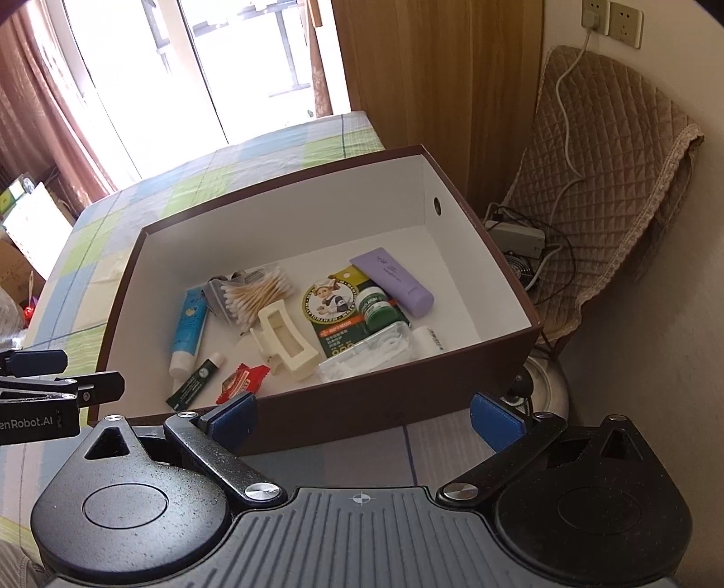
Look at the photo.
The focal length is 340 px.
For the blue tube located at (187, 326) and the red candy packet located at (239, 380), which is farther from the camera?
Answer:
The blue tube
Edge to edge, how wide is the purple tube located at (394, 281), in millimeters?
Answer:
32 mm
Quick check: how far is the quilted brown cover located at (607, 190) from the small green tube located at (194, 385), in millimeters?
Answer:
733 mm
Which one is deeper in the image, the little jar located at (376, 308) or the wooden cabinet located at (430, 91)?
Answer:
The wooden cabinet
